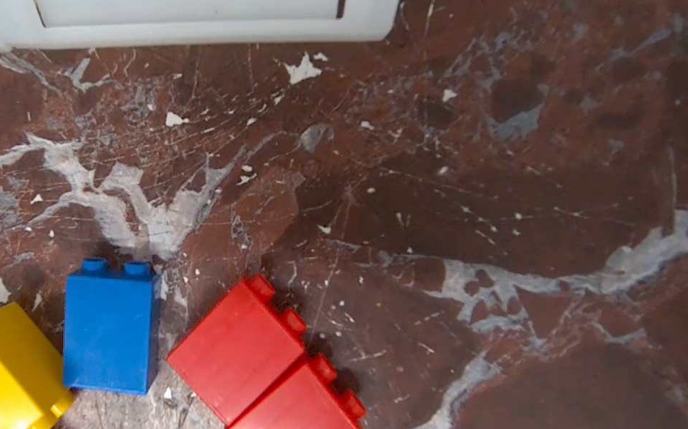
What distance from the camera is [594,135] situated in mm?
196

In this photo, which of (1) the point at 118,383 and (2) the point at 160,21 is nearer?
(2) the point at 160,21

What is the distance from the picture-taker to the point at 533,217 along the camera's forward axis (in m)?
0.195

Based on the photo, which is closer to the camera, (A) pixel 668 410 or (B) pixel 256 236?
(B) pixel 256 236

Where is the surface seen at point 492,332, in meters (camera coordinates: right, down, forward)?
(0.050, 0.039, 0.196)

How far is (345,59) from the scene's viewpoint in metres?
0.180

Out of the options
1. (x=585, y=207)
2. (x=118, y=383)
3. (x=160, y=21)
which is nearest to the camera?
(x=160, y=21)

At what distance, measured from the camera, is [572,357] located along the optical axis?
0.660ft

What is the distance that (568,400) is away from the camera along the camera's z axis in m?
0.202

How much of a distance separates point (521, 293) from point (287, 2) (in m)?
0.127

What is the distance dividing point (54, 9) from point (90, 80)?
4.2cm

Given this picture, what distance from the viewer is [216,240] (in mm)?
178

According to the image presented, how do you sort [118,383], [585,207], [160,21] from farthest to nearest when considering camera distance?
[585,207] → [118,383] → [160,21]

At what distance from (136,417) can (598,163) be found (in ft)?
0.622

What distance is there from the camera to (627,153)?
198mm

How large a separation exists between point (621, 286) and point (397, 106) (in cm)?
9.8

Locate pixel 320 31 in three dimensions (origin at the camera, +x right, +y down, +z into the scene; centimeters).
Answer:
(-0.8, -5.2, 14.9)

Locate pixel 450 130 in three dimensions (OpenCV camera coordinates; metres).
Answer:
(0.035, -0.028, 0.188)

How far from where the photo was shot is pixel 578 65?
19.3cm

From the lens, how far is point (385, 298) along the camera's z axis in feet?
0.622

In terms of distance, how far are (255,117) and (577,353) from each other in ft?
0.457

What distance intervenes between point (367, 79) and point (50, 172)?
12.3cm

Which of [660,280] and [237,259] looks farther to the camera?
[660,280]
